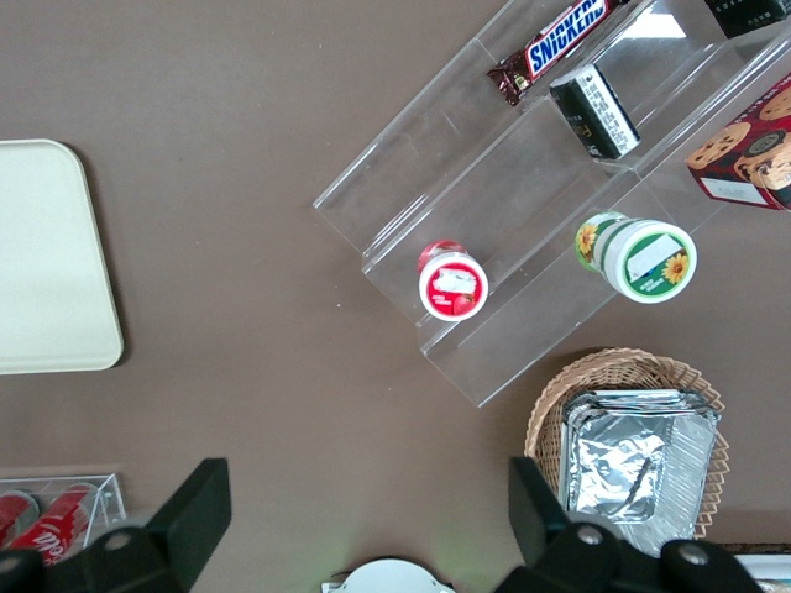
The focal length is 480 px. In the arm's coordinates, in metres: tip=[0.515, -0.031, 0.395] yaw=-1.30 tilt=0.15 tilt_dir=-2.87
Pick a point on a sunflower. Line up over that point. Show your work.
Sunflower: pixel (676, 268)
Where the gripper would land: (391, 262)
Gap right in the picture ≈ 0.194 m
Gap up in the picture ≈ 0.023 m
Picture right, in the arm's axes = (cos(yaw), sin(yaw)) = (cos(-1.30), sin(-1.30)) = (0.267, -0.964)
Picture up, in the arm's axes = (-sin(yaw), cos(yaw)) = (0.964, 0.267)
Move = gap right × picture right + gap up × picture up = 0.194 × (0.267, -0.964) + 0.023 × (0.964, 0.267) = (0.074, -0.181) m
Target = tip + move = (0.515, -0.031) + (0.074, -0.181) = (0.589, -0.212) m
Length of the move = √(0.074² + (-0.181)²) = 0.196 m
Lined up before moving (within 0.02 m)? 0.196 ≥ 0.02, so no
